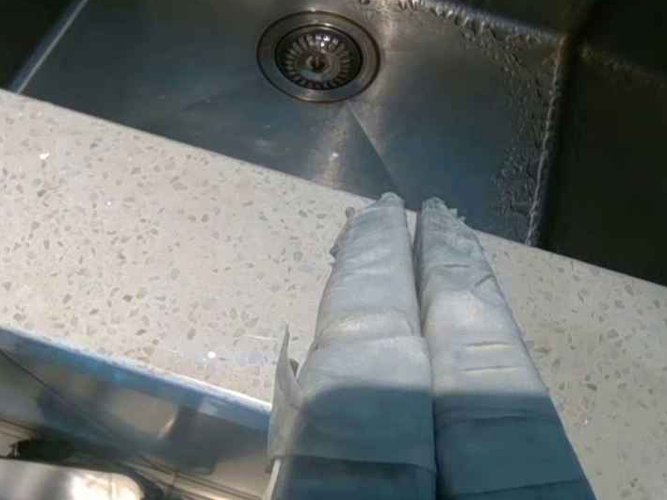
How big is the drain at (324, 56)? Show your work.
Actual size ≈ 11.6 cm
Opposite edges: (257, 56), (377, 56)
Size in pixels = 377 - 257 = 120 px
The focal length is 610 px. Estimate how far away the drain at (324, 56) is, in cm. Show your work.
Depth = focal length * actual size / size in pixels = 610 * 11.6 / 120 = 59.0 cm
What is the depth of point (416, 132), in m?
0.56
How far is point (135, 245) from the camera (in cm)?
23.6
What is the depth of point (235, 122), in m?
0.55
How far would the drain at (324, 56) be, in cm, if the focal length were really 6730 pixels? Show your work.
Depth = focal length * actual size / size in pixels = 6730 * 11.6 / 120 = 650.6 cm
